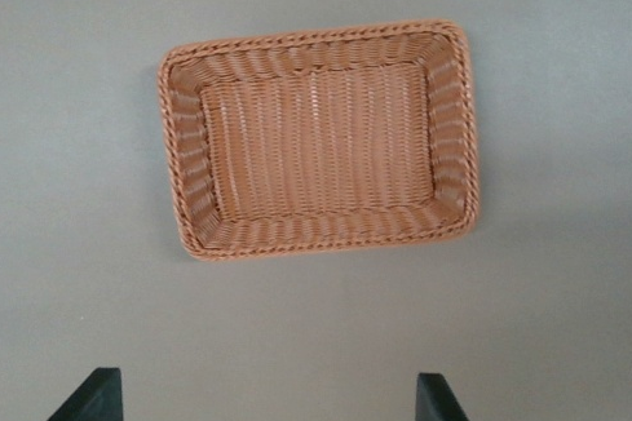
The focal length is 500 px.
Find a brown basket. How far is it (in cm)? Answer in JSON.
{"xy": [313, 140], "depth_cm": 61.7}
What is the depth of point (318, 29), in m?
0.60
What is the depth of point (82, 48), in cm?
61.1
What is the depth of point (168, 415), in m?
0.68
